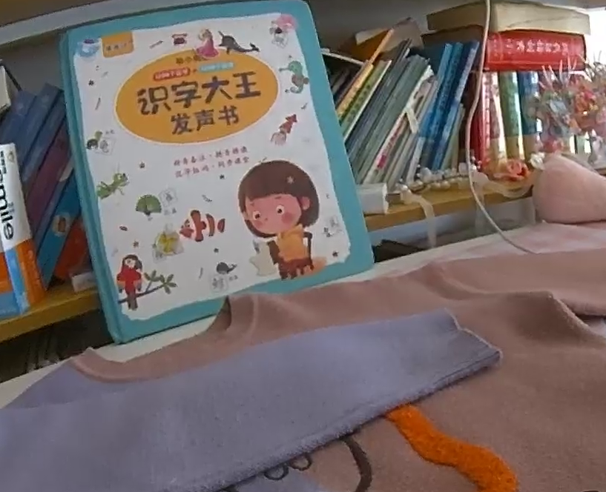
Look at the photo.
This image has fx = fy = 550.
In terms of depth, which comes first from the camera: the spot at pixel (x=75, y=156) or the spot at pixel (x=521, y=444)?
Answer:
The spot at pixel (x=521, y=444).
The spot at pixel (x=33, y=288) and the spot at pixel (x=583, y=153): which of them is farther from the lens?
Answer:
The spot at pixel (x=583, y=153).
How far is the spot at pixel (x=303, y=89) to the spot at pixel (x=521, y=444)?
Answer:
~39.8 cm.
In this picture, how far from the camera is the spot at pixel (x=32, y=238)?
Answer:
~48.3 cm.
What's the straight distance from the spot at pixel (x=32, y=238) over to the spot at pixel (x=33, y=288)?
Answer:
~5.4 cm.
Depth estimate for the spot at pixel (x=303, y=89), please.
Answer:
~51.6 cm.
